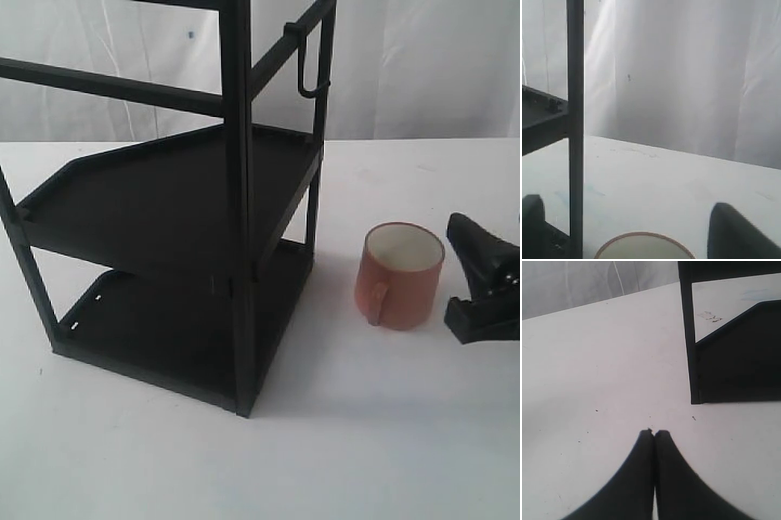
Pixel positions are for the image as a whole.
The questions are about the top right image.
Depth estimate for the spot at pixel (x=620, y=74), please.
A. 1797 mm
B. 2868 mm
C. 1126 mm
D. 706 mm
D
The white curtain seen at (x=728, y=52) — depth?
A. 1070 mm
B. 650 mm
B
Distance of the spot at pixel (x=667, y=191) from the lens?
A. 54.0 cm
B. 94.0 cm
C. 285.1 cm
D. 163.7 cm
A
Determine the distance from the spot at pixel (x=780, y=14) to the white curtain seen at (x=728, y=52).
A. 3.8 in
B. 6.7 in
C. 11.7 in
A
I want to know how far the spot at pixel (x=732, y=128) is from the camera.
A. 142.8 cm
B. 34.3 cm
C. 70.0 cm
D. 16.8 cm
C
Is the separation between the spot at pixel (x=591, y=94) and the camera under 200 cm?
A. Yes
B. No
A
